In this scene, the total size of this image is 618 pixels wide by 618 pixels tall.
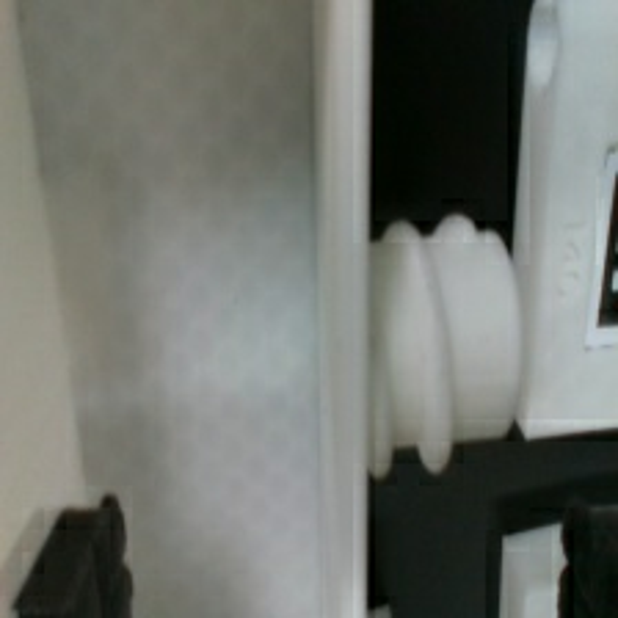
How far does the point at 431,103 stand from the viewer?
9.6 centimetres

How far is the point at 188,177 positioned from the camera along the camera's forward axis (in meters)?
0.094

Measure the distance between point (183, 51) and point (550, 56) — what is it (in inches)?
2.90

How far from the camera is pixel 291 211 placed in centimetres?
9.7

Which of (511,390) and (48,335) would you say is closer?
(511,390)

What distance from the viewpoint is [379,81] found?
0.094 meters

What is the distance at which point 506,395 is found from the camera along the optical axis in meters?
0.067

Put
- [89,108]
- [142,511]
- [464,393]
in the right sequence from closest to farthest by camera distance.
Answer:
1. [464,393]
2. [89,108]
3. [142,511]

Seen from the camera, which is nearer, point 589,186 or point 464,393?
point 464,393

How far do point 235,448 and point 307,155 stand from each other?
1.76 inches

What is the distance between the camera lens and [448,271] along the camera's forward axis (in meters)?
0.068

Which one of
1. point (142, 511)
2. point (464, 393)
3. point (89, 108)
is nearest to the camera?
point (464, 393)

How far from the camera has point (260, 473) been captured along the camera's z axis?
11.1cm

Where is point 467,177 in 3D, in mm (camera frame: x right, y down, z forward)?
(35, -16, 100)

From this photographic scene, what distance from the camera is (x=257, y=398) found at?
106 millimetres

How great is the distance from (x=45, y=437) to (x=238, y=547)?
0.048 meters

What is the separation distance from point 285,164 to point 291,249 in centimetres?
1.1

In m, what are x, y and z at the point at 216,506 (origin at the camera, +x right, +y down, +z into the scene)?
(-0.025, 0.029, 0.112)

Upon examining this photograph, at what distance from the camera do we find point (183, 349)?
10.2cm

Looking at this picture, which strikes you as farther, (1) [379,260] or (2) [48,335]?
(2) [48,335]

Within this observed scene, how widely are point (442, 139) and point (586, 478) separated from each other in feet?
0.230

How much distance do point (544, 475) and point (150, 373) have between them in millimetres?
104

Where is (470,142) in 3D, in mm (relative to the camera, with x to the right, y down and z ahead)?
(35, -20, 98)
